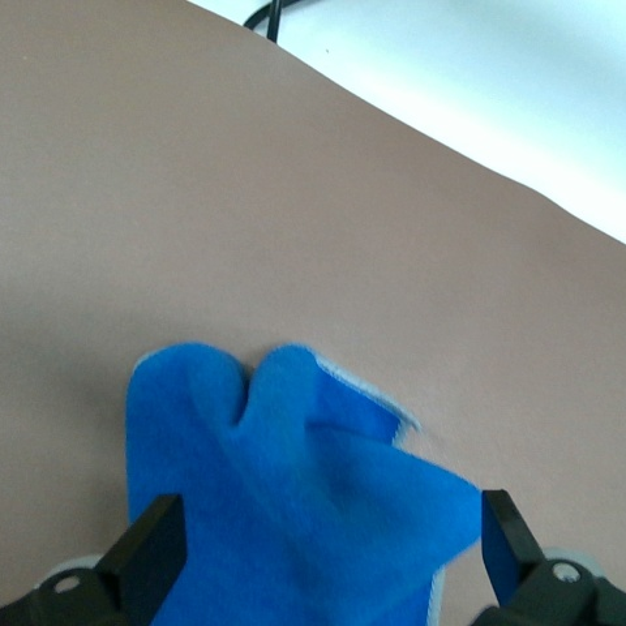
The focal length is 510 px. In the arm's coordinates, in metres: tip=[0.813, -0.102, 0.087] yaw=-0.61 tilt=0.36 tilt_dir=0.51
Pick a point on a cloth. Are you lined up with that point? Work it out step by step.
Cloth: pixel (294, 510)
Where the gripper would land: (327, 487)
Error right in the picture ≈ -0.012 m
Error up in the picture ≈ -0.005 m
Picture right, in the arm's axes = (cos(yaw), sin(yaw)) = (cos(-0.61), sin(-0.61)) = (0.820, -0.573)
Picture up, in the arm's axes = (-sin(yaw), cos(yaw)) = (0.573, 0.820)
Move = error right × picture right + error up × picture up = -0.012 × (0.820, -0.573) + (-0.005) × (0.573, 0.820) = (-0.013, 0.003) m
New position = tip + move = (0.813, -0.102) + (-0.013, 0.003) = (0.800, -0.099) m
Distance to move = √((-0.013)² + 0.003²) = 0.013 m
Lined up (within 0.02 m)? 0.013 < 0.02, so yes
